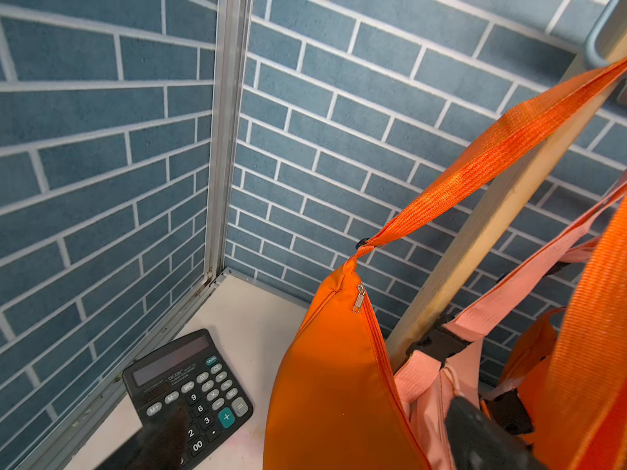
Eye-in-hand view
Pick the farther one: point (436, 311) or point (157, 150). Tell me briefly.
Between point (436, 311) and point (157, 150), the more distant from the lens is point (157, 150).
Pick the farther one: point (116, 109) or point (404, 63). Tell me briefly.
Between point (116, 109) and point (404, 63), the more distant from the lens is point (404, 63).
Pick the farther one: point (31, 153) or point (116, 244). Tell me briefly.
Between point (31, 153) and point (116, 244), the more distant from the lens is point (116, 244).
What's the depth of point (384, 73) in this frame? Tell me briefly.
Measured from the camera, point (384, 73) is 380 mm away.
